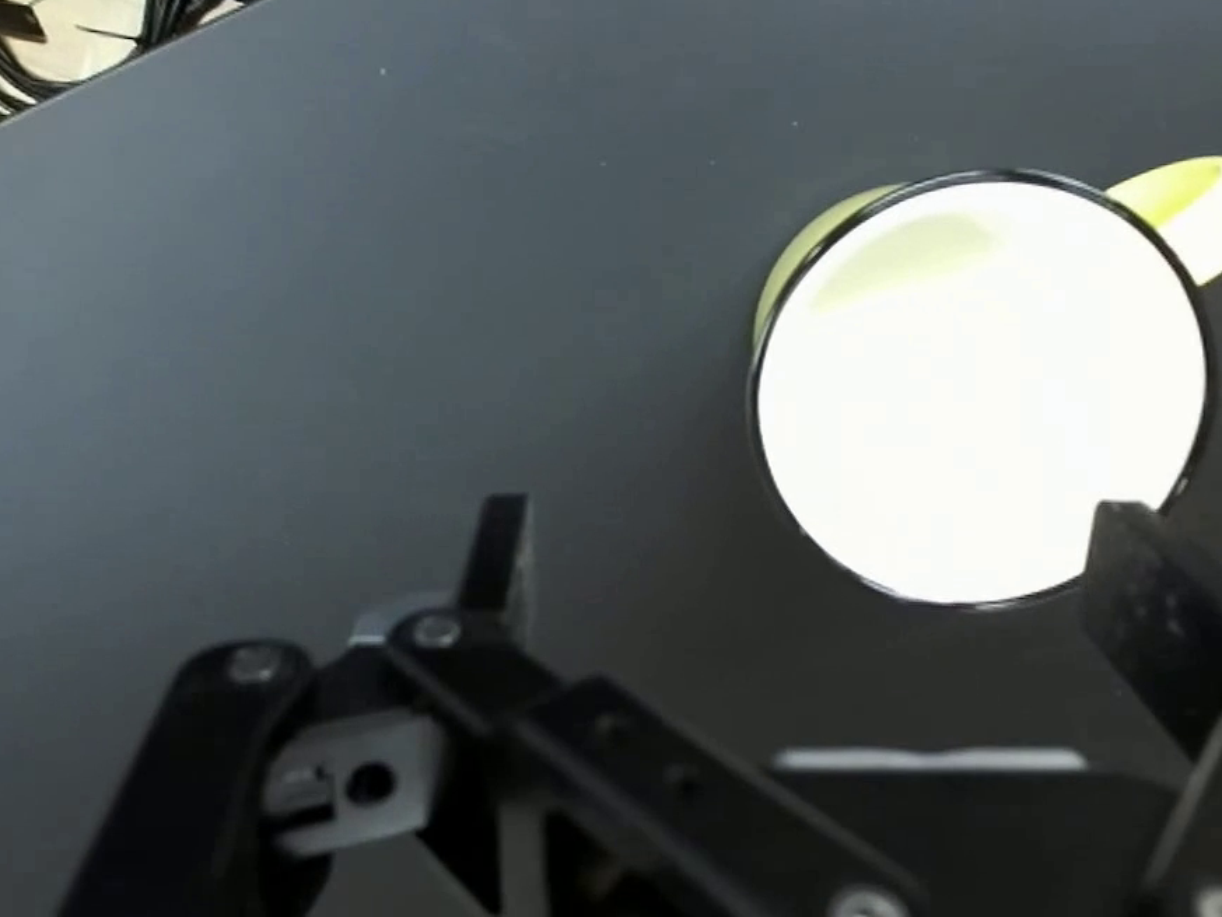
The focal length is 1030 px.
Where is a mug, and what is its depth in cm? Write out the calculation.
Location: (981, 373)
Edge pixels: (750, 402), (1213, 374)
Span in the image = √((1213 - 750)² + (402 - 374)²) = 464 px
Physical span ≈ 9.6 cm
Distance from the camera = focal length × physical span / span in the image = 1030 × 9.6 / 464 = 21.3 cm
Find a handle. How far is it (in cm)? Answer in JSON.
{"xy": [1198, 198], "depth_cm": 22.3}
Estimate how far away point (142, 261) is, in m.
0.31
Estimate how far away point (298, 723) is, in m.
0.10
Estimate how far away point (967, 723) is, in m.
0.33
